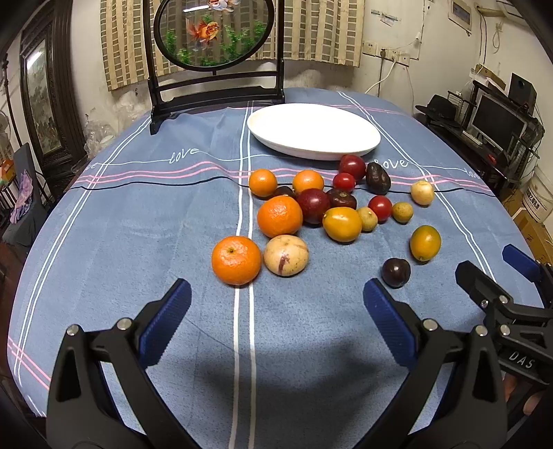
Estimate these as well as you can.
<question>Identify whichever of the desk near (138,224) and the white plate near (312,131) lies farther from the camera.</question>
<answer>The white plate</answer>
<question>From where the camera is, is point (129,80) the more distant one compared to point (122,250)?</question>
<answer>Yep</answer>
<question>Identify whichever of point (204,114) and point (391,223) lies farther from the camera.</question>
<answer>Point (204,114)</answer>
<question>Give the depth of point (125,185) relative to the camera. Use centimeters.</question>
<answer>28.5 cm</answer>
